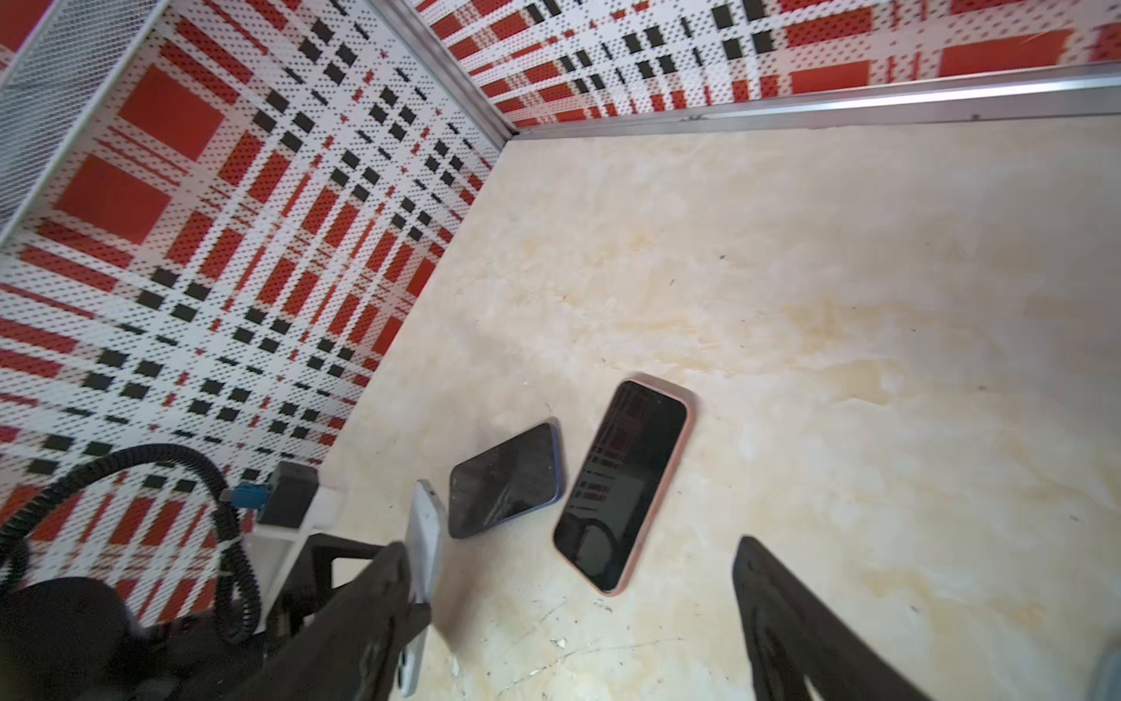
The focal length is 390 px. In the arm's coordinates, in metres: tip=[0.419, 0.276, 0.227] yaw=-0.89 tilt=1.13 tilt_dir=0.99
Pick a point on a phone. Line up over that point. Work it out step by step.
Phone: at (620, 483)
Where the gripper would land: (751, 591)
Offset right in the picture ~ -0.079 m
Offset up in the picture ~ 0.072 m
Picture right, in the arm's axes = (cos(yaw), sin(yaw)) = (cos(-0.89), sin(-0.89)) = (0.629, -0.777)
Picture up, in the arm's axes = (-sin(yaw), cos(yaw)) = (0.777, 0.629)
Move = offset right * picture right + offset up * picture up = -0.079 * (0.629, -0.777) + 0.072 * (0.777, 0.629) = (0.006, 0.107) m
Goal = tip + move = (0.419, 0.276) + (0.006, 0.107) = (0.425, 0.383) m
Length of the move = sqrt(0.006**2 + 0.107**2) = 0.107 m
Lined up before moving (within 0.02 m)? 0.107 >= 0.02, so no
